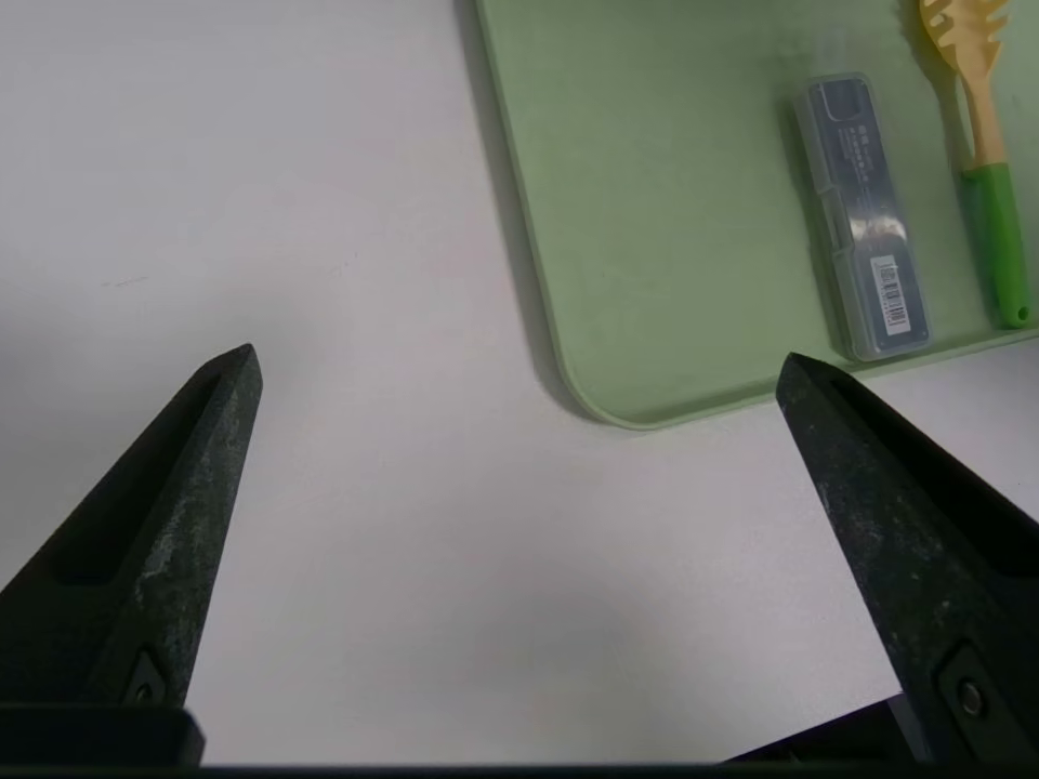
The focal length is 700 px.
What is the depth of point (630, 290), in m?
0.287
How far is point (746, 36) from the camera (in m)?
0.309
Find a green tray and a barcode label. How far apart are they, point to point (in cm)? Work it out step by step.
Green tray: at (649, 84), depth ~ 29.6 cm
Barcode label: at (884, 266), depth ~ 29.8 cm
Gap across the image ~ 12.8 cm
Depth gap = 29.8 - 29.6 = 0.2 cm
Straight-line distance = sqrt(gap across the image**2 + depth gap**2) = sqrt(12.8**2 + 0.2**2) = 12.8 cm
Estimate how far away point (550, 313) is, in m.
0.275
